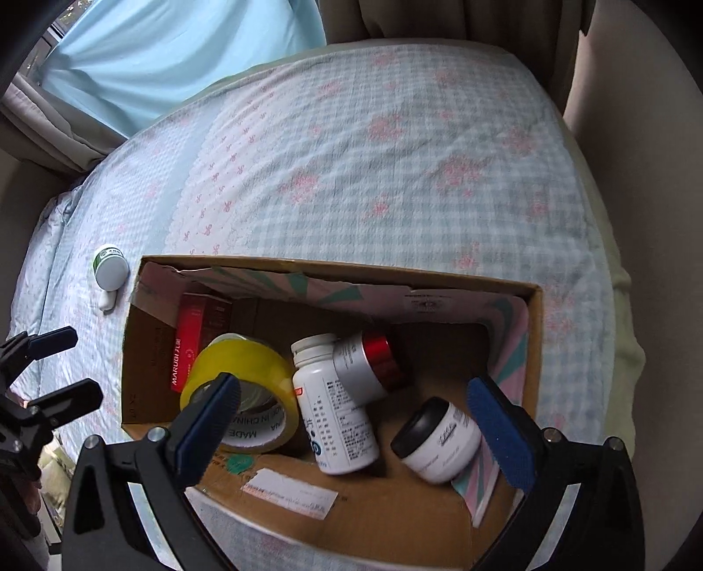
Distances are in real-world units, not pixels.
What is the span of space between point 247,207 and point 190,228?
105mm

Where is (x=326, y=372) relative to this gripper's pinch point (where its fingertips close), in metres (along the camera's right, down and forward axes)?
(-0.019, 0.015, 0.057)

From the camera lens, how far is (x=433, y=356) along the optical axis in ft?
0.67

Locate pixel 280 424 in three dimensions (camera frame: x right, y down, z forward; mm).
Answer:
(-57, 101, 196)

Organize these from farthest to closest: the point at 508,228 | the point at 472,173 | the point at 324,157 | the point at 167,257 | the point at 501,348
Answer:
the point at 324,157 > the point at 472,173 > the point at 508,228 > the point at 167,257 > the point at 501,348

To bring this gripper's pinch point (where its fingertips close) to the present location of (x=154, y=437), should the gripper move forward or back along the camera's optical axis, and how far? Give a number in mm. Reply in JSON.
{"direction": "back", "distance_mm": 70}

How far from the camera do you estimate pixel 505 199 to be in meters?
0.22

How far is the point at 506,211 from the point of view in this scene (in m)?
0.22

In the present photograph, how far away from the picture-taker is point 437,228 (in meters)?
0.23

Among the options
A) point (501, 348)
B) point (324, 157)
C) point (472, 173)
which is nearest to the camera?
point (501, 348)

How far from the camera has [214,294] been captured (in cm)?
24.8

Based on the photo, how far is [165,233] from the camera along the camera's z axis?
338 millimetres

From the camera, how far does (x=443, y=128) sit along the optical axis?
0.26 m

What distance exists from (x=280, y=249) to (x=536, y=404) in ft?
0.84

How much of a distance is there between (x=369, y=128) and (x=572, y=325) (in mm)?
306

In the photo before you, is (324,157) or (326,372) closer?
(326,372)

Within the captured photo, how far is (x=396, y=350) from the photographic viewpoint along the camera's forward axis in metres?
0.18

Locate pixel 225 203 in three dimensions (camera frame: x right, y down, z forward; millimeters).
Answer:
(-166, -127, 310)

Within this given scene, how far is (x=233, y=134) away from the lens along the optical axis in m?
0.35

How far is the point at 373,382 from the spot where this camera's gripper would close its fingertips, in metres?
0.05

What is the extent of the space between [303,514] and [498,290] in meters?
0.18

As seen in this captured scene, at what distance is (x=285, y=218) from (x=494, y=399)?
10.25 inches

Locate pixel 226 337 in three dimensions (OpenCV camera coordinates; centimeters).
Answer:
(-10.8, 3.3, 21.4)

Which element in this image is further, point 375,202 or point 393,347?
point 375,202

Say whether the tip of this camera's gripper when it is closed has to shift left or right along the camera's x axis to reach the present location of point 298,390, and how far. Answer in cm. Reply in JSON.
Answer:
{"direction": "left", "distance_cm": 4.0}

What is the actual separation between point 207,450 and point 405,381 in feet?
0.44

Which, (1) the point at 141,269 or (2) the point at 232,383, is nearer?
(2) the point at 232,383
